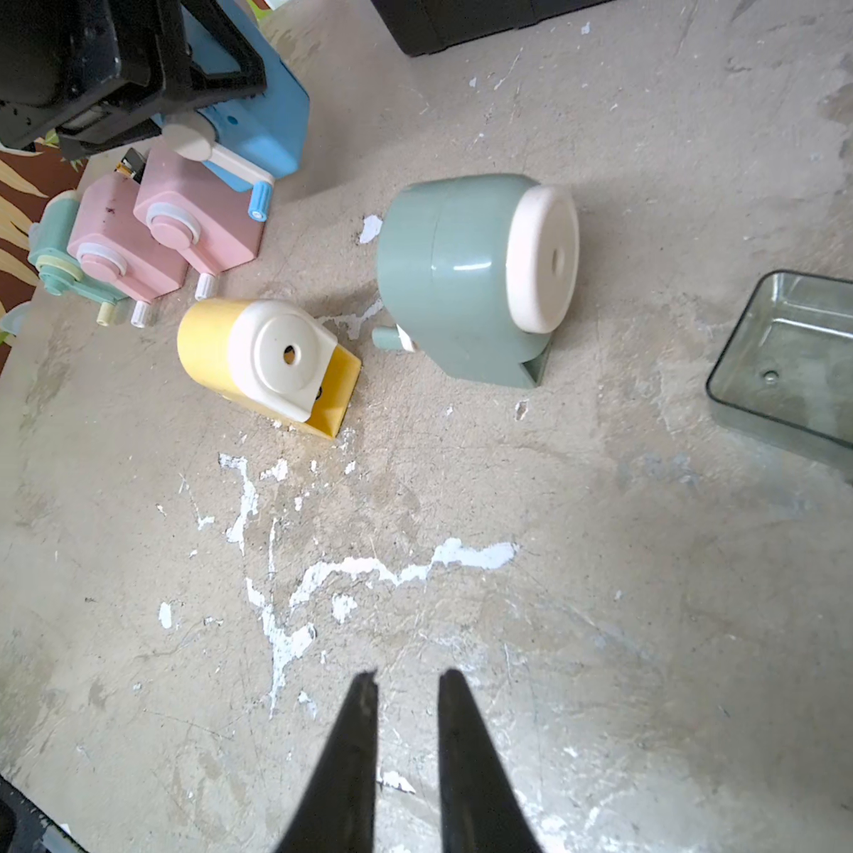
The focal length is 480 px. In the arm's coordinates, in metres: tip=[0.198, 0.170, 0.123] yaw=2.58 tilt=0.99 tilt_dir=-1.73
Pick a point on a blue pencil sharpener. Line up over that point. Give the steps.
Blue pencil sharpener: at (265, 125)
Spot straight below the gripper: (558, 677)
Gap right in the picture ≈ -0.109 m
Gap up in the picture ≈ 0.259 m
Picture right, in the arm's axes = (cos(yaw), sin(yaw)) = (cos(2.58), sin(2.58)) = (-0.846, 0.533)
Picture up, in the arm's axes = (-sin(yaw), cos(yaw)) = (-0.533, -0.846)
Move = gap right × picture right + gap up × picture up = -0.109 × (-0.846, 0.533) + 0.259 × (-0.533, -0.846) = (-0.046, -0.277) m
New position = tip + move = (0.198, 0.170) + (-0.046, -0.277) = (0.152, -0.107) m
Length of the move = √((-0.046)² + (-0.277)²) = 0.281 m
Already lined up (within 0.02 m)? 0.281 ≥ 0.02, so no
